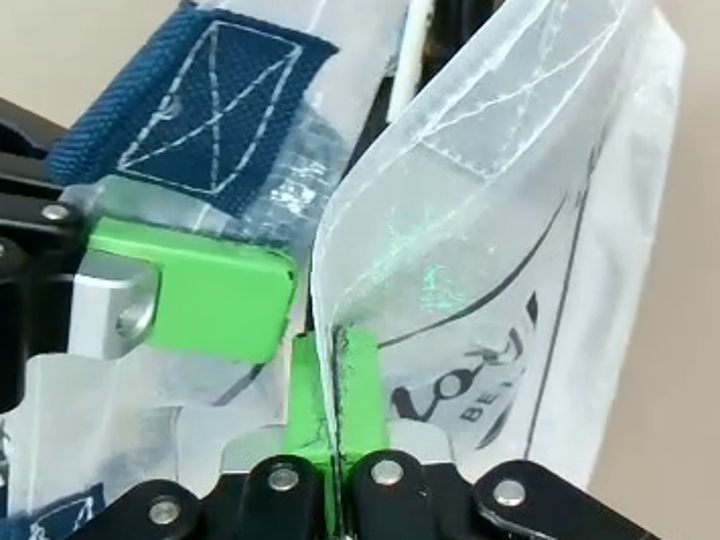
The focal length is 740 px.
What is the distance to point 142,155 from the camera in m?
0.124

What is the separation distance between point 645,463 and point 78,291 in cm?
31.8

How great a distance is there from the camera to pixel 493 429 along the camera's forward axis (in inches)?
13.61

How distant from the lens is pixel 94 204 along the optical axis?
0.126 m

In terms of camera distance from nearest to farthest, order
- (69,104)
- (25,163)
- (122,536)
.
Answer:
(122,536) < (25,163) < (69,104)

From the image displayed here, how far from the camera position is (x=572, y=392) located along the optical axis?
1.136ft

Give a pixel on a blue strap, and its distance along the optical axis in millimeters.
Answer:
(205, 126), 126 millimeters

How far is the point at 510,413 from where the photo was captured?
1.135 ft

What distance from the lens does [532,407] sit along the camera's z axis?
347 mm

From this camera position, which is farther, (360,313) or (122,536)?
(360,313)

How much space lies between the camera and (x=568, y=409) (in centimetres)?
34.7

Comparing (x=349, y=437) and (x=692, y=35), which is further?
(x=692, y=35)

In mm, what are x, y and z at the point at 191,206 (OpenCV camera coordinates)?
(-31, -12, 132)

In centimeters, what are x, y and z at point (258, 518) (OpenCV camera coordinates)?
(-1.4, 3.5, 9.9)

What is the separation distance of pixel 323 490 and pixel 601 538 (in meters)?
0.042

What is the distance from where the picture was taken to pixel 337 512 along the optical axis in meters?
0.116

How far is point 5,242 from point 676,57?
12.33 inches

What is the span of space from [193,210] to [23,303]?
0.037 metres
